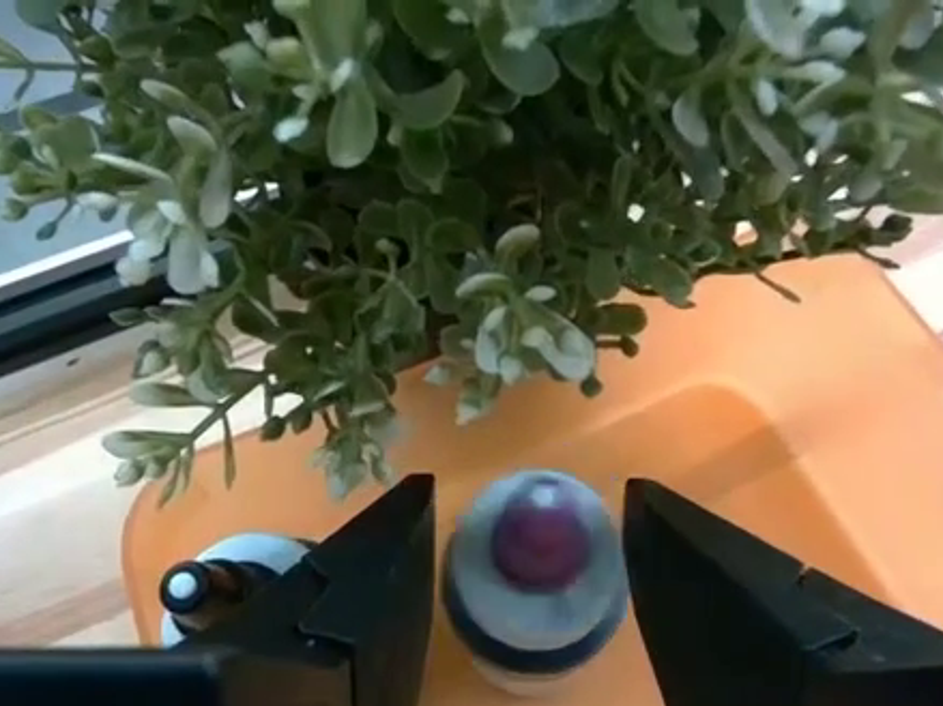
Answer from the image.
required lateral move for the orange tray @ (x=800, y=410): right
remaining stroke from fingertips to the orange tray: 0.121 m
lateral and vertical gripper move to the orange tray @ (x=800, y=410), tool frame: right by 0.098 m, then down by 0.030 m
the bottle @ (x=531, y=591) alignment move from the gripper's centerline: left by 0.002 m, then down by 0.013 m
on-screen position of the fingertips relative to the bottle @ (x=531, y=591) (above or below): above
